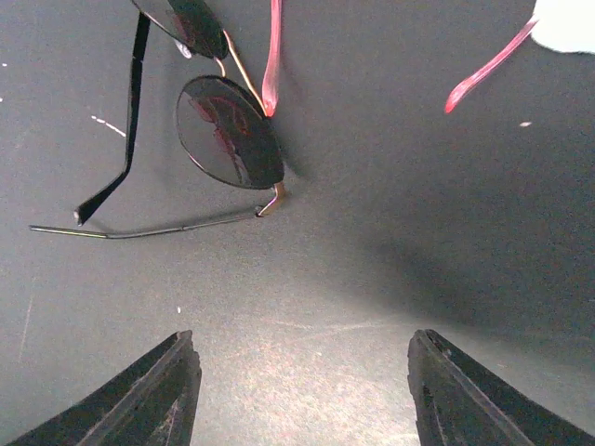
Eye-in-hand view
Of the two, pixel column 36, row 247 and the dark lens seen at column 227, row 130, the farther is pixel column 36, row 247.
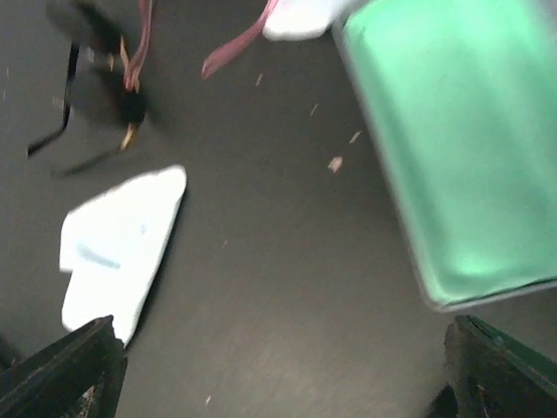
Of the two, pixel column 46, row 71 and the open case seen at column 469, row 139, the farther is pixel column 46, row 71.
